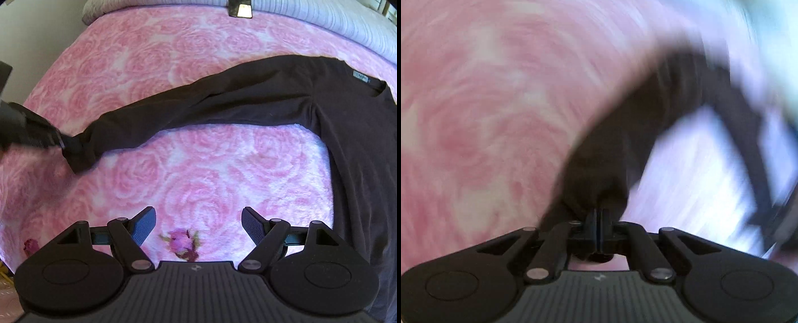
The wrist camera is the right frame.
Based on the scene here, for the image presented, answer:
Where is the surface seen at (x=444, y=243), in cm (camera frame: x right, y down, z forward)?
(-16.5, 8.5, 16.5)

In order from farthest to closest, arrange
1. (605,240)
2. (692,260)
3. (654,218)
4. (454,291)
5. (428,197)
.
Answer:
(654,218) > (428,197) > (605,240) > (692,260) > (454,291)

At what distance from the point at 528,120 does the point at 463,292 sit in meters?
0.217

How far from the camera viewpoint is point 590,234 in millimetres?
102

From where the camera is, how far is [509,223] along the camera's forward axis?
0.202m

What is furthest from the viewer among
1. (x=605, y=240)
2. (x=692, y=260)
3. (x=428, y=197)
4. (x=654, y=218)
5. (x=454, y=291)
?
(x=654, y=218)

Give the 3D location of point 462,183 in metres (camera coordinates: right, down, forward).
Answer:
(-0.148, 0.023, 0.192)

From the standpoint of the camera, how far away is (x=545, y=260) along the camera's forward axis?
7.0 cm

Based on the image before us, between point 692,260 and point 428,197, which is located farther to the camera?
point 428,197

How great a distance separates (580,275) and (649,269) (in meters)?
0.023

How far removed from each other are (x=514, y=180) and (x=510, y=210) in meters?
0.034

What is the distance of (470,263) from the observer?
0.199ft

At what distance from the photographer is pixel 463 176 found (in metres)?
0.194

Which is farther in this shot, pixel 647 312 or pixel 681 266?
pixel 681 266

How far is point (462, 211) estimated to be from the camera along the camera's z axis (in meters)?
0.184

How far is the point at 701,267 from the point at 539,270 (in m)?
0.057

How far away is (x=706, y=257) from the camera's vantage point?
66 millimetres

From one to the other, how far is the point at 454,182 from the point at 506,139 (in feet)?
0.256

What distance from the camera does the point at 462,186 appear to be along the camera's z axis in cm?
19.1

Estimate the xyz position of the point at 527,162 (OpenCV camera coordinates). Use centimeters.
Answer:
(-8.0, 0.1, 22.7)

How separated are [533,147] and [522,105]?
58 mm

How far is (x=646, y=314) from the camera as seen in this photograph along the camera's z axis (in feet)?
0.148
